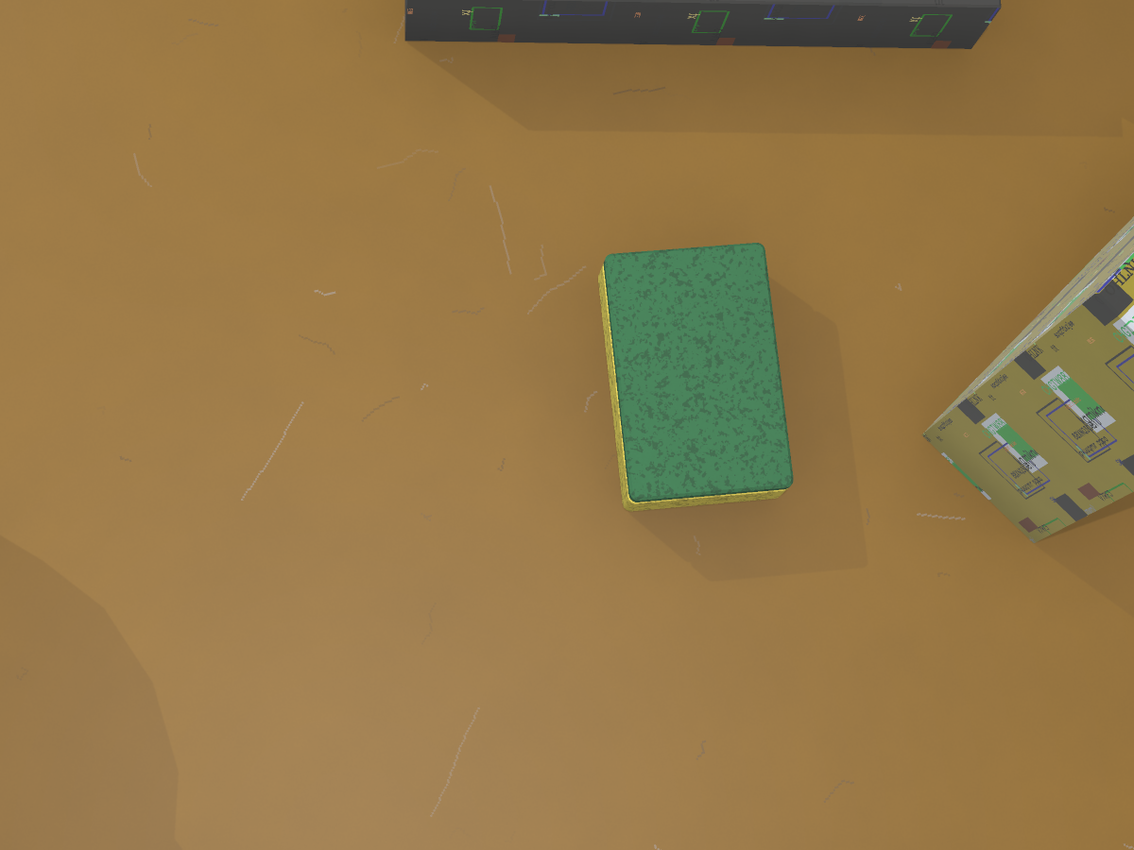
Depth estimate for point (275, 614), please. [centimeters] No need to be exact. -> That's 82 cm.
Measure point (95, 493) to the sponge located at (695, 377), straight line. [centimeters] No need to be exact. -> They're about 22 cm apart.
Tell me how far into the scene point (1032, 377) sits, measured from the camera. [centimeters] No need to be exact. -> Approximately 73 cm.
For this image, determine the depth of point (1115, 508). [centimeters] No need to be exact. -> 85 cm.
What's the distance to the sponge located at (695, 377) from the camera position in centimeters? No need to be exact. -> Roughly 82 cm.
